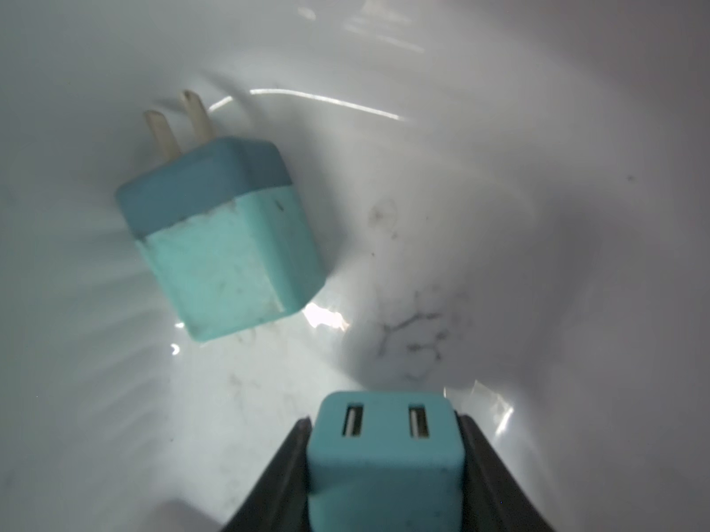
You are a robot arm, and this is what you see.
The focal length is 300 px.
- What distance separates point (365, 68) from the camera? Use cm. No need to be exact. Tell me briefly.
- Point (365, 68) appears at a camera distance of 8cm.
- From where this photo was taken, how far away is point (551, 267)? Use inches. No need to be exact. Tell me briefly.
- Point (551, 267) has a depth from the camera of 4in.
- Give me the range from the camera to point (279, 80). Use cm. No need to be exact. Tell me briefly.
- The distance between the lens and point (279, 80) is 8cm.
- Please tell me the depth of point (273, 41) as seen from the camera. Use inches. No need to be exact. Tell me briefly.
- Point (273, 41) sits 3in from the camera.
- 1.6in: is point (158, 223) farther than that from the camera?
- Yes.
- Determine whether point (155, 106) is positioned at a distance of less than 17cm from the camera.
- Yes.
